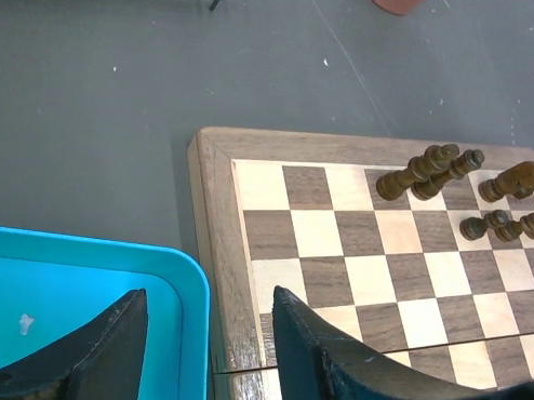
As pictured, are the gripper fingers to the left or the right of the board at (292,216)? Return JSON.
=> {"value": "left"}
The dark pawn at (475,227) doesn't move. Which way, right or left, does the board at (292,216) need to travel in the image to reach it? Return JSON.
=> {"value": "right"}
